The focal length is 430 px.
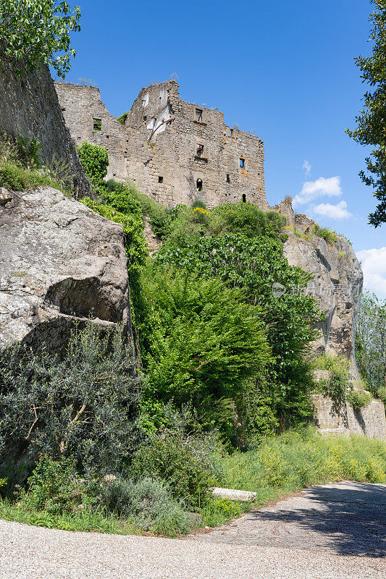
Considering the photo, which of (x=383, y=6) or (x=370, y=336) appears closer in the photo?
(x=383, y=6)

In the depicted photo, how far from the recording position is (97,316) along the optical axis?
26.0ft

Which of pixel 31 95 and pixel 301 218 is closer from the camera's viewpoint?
pixel 31 95

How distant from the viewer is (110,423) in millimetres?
6578

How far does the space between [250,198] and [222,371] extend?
21.0 m

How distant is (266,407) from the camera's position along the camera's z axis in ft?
51.3

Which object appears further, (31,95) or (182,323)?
(182,323)

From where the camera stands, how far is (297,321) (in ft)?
52.3

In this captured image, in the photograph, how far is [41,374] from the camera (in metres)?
6.23

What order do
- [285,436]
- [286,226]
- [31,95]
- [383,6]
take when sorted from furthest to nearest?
1. [286,226]
2. [285,436]
3. [31,95]
4. [383,6]

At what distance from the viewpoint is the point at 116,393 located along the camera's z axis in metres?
7.07

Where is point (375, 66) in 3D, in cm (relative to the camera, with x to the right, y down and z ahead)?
(349, -425, 820)

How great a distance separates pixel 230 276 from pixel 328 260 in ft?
41.8

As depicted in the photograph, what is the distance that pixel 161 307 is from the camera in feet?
40.2

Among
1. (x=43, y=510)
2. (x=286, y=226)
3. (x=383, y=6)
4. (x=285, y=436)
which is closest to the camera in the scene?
(x=43, y=510)

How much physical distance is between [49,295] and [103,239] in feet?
6.36

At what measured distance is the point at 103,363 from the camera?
6977 millimetres

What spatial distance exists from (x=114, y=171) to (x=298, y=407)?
1582 cm

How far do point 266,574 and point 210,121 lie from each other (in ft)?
96.3

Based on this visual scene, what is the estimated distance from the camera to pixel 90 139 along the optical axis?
24.2m

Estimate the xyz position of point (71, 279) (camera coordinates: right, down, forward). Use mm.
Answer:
(-2020, -162, 7133)

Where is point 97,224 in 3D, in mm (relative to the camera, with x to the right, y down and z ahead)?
(-1861, -1276, 8359)

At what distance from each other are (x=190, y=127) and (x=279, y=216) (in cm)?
909
